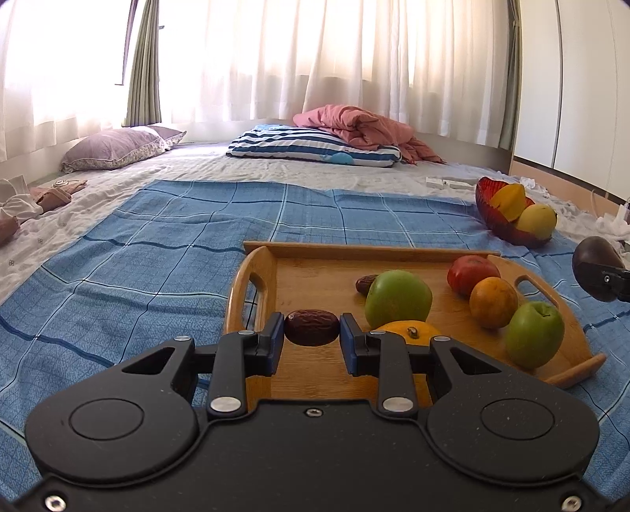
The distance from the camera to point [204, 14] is 1.18 metres.
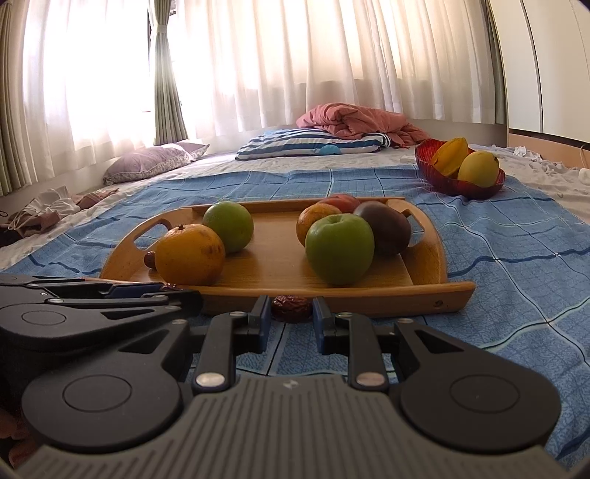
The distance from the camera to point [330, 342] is 0.09 metres.
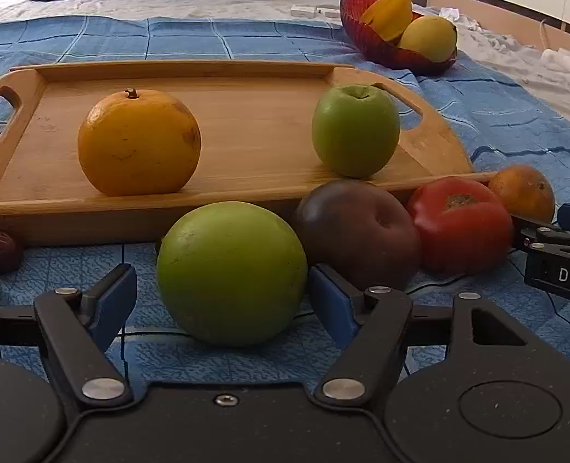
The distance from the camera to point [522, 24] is 1.12 metres.
